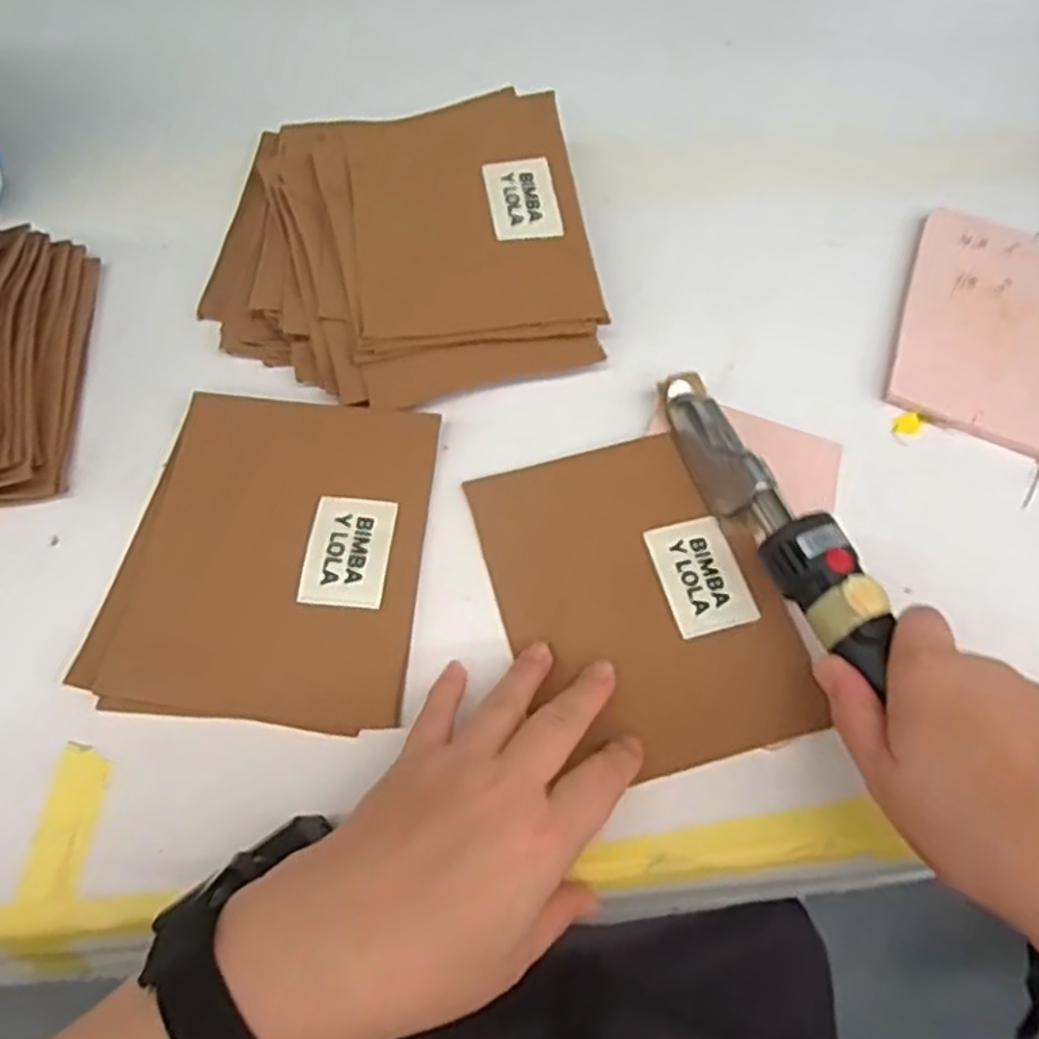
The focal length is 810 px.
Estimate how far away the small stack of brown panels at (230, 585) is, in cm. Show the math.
Edges: (66, 676), (401, 711)
Real span ≈ 17.1 cm
Apparent span = sqrt((401 - 66)^2 + (711 - 676)^2) = 337 px
Depth = focal length * real span / apparent span = 810 * 17.1 / 337 = 41.1 cm
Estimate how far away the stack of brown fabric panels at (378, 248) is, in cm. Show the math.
Edges: (199, 315), (609, 317)
Real span ≈ 25.3 cm
Apparent span = sqrt((609 - 199)^2 + (317 - 315)^2) = 410 px
Depth = focal length * real span / apparent span = 810 * 25.3 / 410 = 50.0 cm
